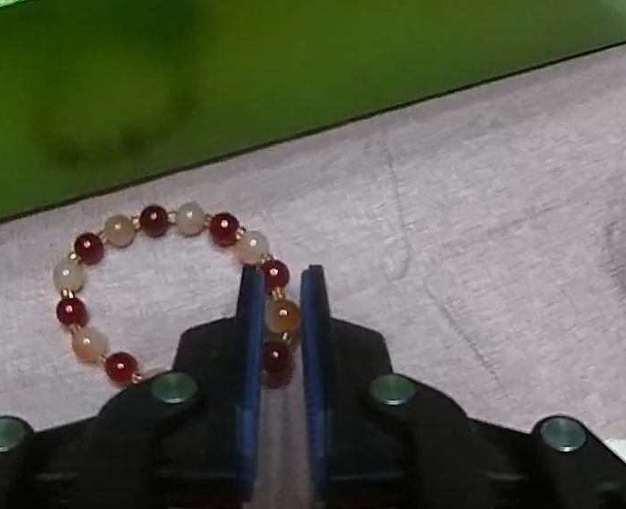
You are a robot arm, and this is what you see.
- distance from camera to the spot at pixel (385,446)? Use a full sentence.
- The spot at pixel (385,446) appears at a camera distance of 0.078 metres.
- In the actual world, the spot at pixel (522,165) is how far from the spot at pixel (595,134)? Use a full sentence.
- As the crow flies, the spot at pixel (522,165) to the spot at pixel (595,134) is 0.036 metres.
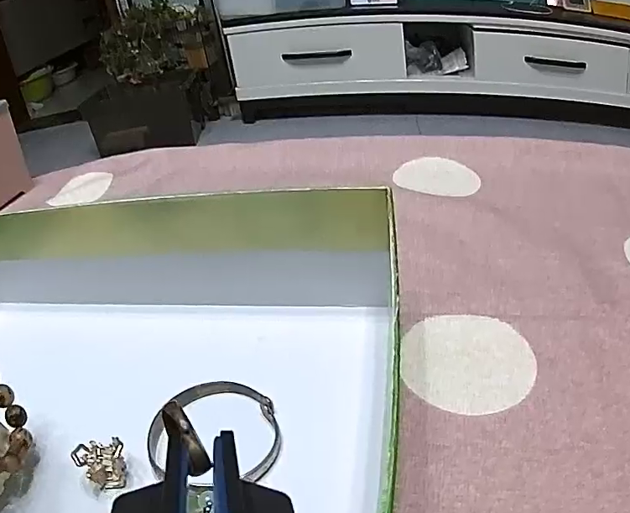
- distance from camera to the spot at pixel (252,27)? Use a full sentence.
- The spot at pixel (252,27) appears at a camera distance of 1.622 metres.
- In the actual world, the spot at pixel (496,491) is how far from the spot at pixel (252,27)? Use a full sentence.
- As the crow flies, the spot at pixel (496,491) to the spot at pixel (252,27) is 1.698 metres.
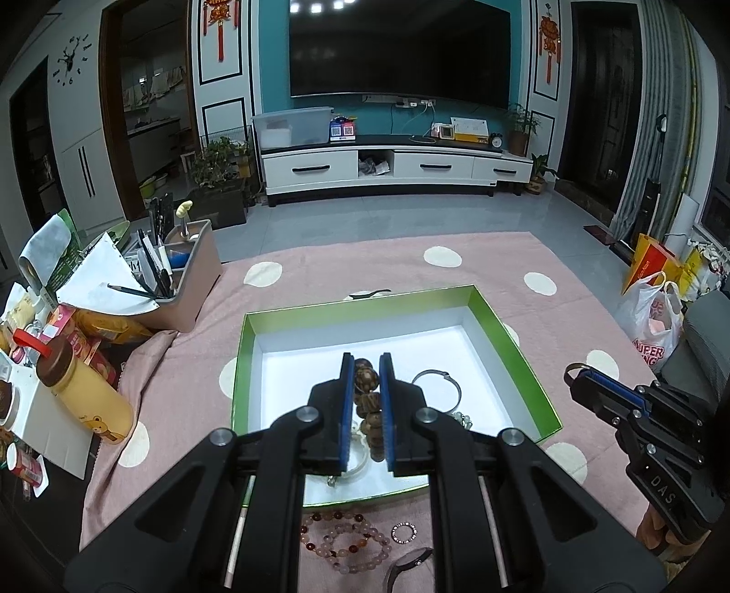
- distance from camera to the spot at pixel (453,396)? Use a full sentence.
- The spot at pixel (453,396) appears at a camera distance of 0.287 metres.
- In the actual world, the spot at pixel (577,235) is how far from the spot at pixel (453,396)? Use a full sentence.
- As the crow flies, the spot at pixel (577,235) to the spot at pixel (453,396) is 2.004 metres.
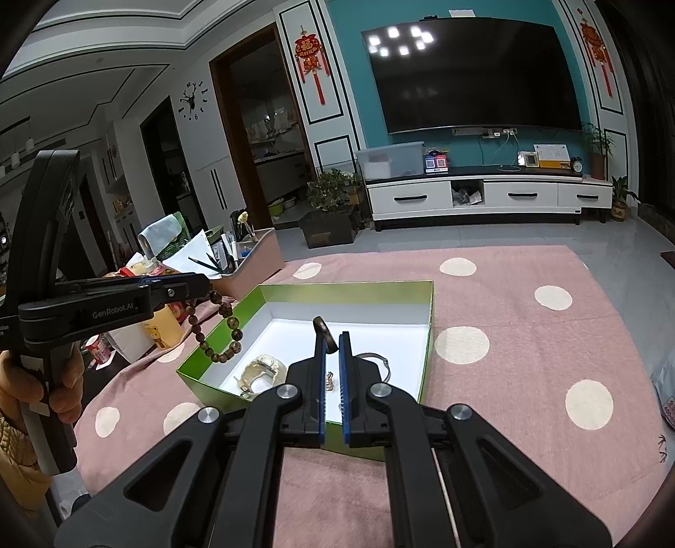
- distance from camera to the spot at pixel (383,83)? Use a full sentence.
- The spot at pixel (383,83) appears at a camera distance of 1.558 metres.
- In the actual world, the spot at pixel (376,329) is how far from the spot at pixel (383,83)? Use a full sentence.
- As the crow flies, the spot at pixel (376,329) to the spot at pixel (383,83) is 1.963 metres.
